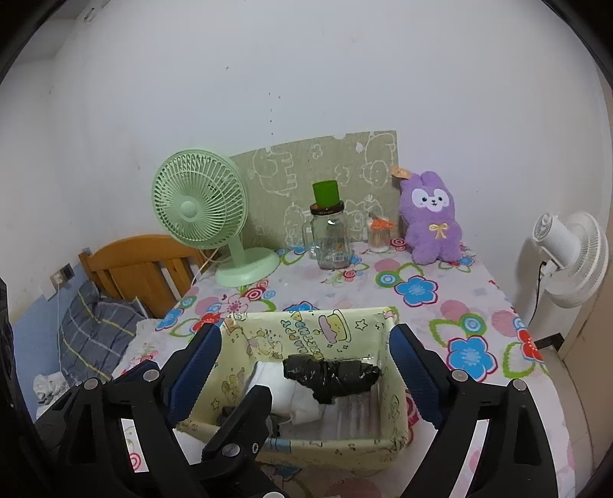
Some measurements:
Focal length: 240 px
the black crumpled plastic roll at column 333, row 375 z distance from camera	23cm.
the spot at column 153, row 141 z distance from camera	56cm.
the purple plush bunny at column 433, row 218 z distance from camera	44cm.
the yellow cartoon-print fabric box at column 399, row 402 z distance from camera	15cm.
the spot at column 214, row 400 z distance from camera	21cm.
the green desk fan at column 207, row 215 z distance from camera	41cm.
